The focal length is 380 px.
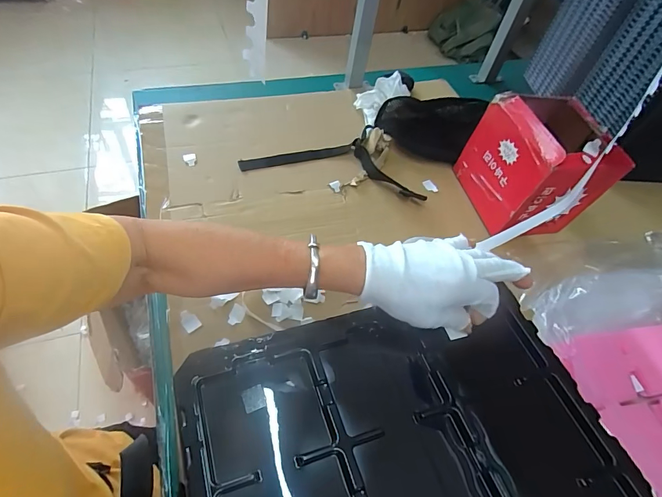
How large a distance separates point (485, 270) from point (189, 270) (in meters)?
0.258

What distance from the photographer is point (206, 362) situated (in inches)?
11.99

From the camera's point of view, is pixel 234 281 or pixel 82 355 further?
pixel 82 355

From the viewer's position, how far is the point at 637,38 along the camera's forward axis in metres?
0.591

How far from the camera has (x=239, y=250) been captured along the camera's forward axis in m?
0.316

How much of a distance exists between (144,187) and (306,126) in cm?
29.3

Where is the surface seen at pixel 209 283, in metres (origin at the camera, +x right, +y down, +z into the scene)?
(-0.109, 0.031, 0.326)

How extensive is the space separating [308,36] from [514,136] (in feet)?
7.177

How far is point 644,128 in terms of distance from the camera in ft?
2.397

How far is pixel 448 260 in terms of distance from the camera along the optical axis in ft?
1.087

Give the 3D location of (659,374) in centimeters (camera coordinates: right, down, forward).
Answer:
(36.6, 14.1, 44.8)

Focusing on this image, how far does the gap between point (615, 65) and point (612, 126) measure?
0.095m

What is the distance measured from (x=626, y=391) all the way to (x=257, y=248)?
432 millimetres

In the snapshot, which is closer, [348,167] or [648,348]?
[648,348]

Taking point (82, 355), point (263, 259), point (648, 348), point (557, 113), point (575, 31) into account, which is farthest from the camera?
point (82, 355)

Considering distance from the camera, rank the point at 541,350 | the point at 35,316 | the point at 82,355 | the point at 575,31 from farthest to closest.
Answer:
the point at 82,355, the point at 575,31, the point at 541,350, the point at 35,316

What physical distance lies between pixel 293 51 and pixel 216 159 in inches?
80.11

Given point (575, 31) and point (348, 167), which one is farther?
point (575, 31)

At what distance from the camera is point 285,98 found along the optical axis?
711 millimetres

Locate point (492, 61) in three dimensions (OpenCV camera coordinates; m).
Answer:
(0.327, -0.381, 0.793)

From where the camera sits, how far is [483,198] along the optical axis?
58.2cm

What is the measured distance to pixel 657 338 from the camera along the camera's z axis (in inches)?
18.49

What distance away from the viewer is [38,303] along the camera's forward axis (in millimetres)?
224
